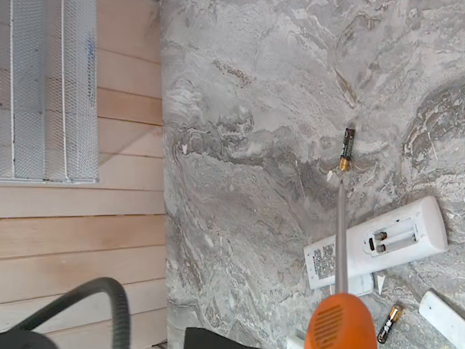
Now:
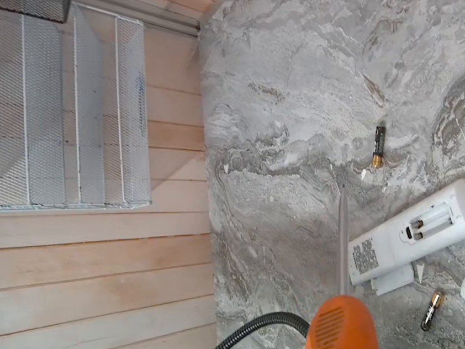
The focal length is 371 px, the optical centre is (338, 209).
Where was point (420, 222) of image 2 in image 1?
[384, 234]
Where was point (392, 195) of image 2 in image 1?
[358, 202]
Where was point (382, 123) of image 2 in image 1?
[352, 125]
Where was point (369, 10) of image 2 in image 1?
[347, 2]
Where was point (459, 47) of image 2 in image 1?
[437, 57]
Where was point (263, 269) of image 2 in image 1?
[219, 260]
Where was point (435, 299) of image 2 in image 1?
[393, 312]
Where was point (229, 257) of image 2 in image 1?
[184, 243]
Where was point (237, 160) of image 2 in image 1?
[196, 141]
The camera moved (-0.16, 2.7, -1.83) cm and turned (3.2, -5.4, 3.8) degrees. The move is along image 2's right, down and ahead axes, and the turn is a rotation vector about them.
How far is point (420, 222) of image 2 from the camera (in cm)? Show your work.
Match in image 1: (384, 234)
Lens distortion: small
With the camera's turn undone = (384, 234) rotated by (-3.2, 5.4, -3.8) degrees = (423, 251)
Shift in y = 251 - 222 = 29 px
Pixels from centre = 251 - 209 = 42 px
Depth = (focal length * move down - pixels from centre * move ahead) / shift = (371 * 2.7 - 42 * (-1.83)) / 29 = (1001.7 - (-76.86)) / 29 = 1078.56 / 29 = 37.2 cm
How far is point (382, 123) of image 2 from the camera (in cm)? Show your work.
Match in image 1: (352, 125)
Lens distortion: small, but non-square pixels can throw off triangulation
Depth ≈ 43.2 cm
